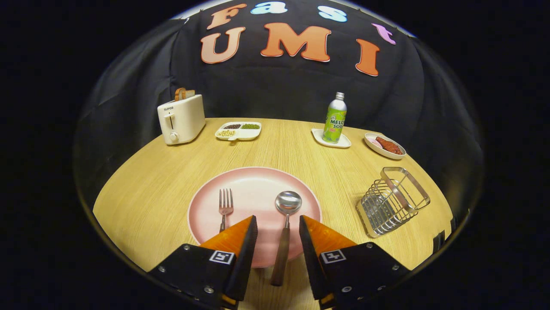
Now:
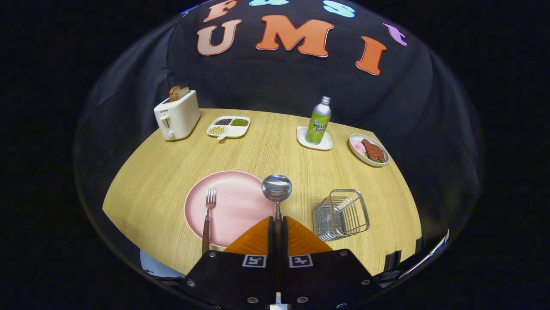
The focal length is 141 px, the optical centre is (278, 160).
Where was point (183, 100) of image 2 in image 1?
[190, 100]
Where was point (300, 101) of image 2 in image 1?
[307, 107]
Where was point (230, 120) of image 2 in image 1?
[239, 125]
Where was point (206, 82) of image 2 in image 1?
[210, 91]
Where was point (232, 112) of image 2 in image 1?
[239, 119]
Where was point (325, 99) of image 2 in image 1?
[339, 94]
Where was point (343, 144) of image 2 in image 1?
[359, 142]
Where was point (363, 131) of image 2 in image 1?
[373, 132]
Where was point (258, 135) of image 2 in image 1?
[273, 137]
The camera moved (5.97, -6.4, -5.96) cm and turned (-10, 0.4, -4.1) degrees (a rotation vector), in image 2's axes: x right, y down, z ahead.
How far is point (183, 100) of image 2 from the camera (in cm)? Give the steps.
Match in image 1: (190, 100)
Lens distortion: too large to triangulate
Estimated depth ≈ 36.3 cm
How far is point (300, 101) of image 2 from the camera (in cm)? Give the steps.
Match in image 1: (307, 107)
Lens distortion: too large to triangulate
Estimated depth ≈ 66.9 cm
